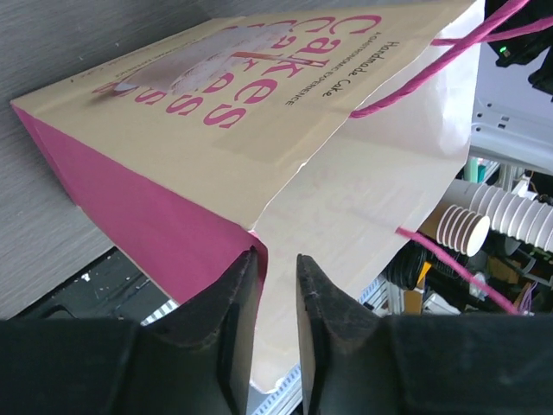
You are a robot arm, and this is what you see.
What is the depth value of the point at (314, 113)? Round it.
15 centimeters
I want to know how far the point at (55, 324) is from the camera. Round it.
3 centimeters
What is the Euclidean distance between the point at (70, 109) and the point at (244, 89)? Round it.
13 centimeters
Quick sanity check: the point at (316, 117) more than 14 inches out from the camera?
No
